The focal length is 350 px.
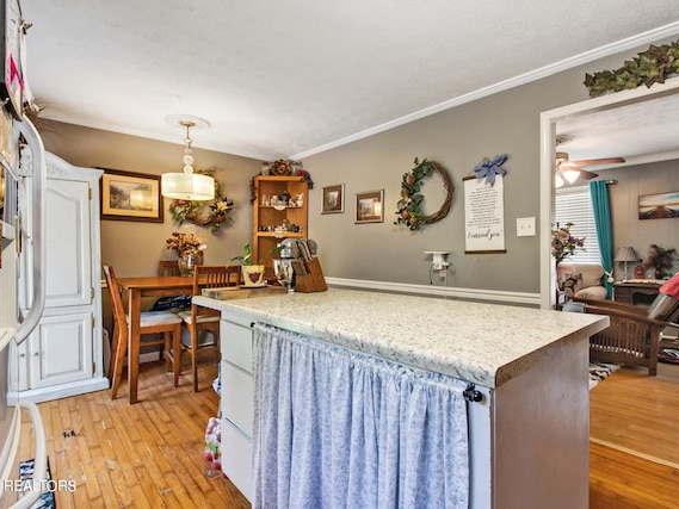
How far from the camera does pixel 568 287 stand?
16.9 ft

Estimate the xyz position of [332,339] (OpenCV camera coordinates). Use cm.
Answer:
(-2, 25, 104)

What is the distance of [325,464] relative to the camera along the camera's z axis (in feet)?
3.58

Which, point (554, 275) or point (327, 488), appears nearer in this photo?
point (327, 488)

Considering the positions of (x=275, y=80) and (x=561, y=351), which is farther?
(x=275, y=80)

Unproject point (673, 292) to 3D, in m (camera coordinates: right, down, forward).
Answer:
(3.06, 0.35, 3.13)

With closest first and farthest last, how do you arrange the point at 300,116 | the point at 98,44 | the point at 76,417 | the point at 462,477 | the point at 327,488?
the point at 462,477 → the point at 327,488 → the point at 98,44 → the point at 76,417 → the point at 300,116

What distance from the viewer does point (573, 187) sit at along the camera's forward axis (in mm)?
5452

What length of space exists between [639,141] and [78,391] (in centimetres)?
608

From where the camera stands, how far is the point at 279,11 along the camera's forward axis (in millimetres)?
1762

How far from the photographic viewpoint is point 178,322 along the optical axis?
301 cm

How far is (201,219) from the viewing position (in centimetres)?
397

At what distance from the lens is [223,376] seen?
1678 millimetres

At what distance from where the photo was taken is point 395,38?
197 cm

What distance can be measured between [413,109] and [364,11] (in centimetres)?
131

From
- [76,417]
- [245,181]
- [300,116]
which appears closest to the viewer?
[76,417]

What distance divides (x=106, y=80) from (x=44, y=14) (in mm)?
723

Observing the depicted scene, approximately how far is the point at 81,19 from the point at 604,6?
261 cm

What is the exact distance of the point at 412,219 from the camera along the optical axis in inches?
120

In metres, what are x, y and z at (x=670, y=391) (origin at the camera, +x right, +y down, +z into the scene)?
(2.70, 1.12, 2.78)

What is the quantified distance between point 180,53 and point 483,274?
8.19ft

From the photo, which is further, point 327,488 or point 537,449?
point 327,488

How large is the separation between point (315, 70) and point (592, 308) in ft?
10.7
